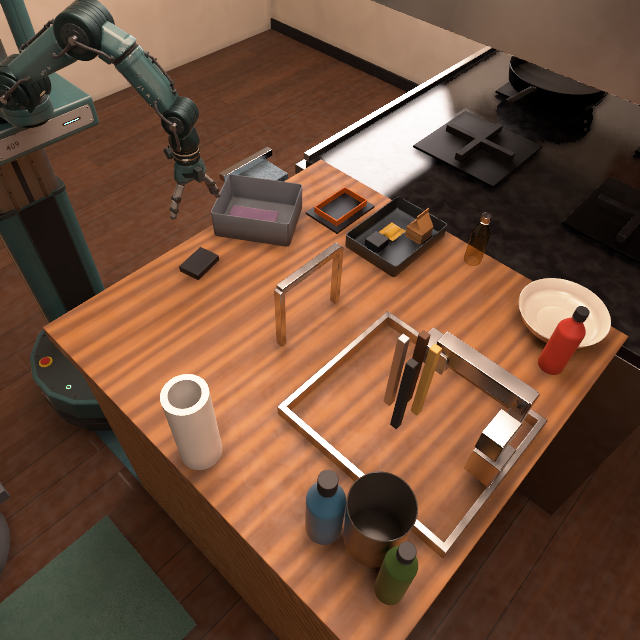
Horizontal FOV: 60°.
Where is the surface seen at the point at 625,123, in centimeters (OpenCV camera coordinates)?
(113.0, -72.7, 205.0)

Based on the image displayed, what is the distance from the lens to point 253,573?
133.6 cm

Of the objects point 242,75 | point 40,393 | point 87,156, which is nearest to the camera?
point 40,393

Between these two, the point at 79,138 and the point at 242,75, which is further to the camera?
the point at 242,75

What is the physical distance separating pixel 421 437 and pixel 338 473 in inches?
7.79

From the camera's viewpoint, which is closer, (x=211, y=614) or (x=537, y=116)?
(x=211, y=614)

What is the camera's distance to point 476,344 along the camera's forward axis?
4.425 feet

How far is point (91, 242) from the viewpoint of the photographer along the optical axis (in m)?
2.846

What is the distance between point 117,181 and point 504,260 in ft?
7.890

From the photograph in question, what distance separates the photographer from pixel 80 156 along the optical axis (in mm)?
3313

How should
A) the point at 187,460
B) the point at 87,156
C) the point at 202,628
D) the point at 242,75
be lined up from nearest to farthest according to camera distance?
the point at 187,460, the point at 202,628, the point at 87,156, the point at 242,75

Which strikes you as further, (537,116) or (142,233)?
(142,233)

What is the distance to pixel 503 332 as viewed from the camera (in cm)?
137.5

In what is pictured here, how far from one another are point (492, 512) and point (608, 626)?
110.0 centimetres

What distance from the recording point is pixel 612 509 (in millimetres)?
2031

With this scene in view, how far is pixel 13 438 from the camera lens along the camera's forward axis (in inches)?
84.30

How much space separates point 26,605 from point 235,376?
1.183 metres

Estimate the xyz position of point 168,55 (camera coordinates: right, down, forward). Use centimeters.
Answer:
(-107.5, -187.6, 393.2)

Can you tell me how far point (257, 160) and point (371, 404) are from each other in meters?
1.363

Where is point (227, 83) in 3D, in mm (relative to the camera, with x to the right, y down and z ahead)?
(-653, -1669, 3912)

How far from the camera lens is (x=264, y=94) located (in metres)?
3.831

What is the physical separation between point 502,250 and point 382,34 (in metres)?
2.826

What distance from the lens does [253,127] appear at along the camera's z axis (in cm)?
356.6
